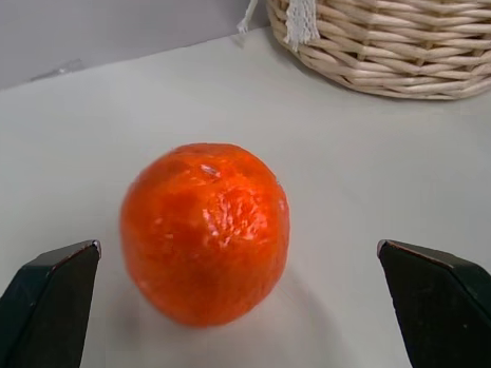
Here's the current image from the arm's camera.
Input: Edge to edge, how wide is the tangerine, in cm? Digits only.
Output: 6.2
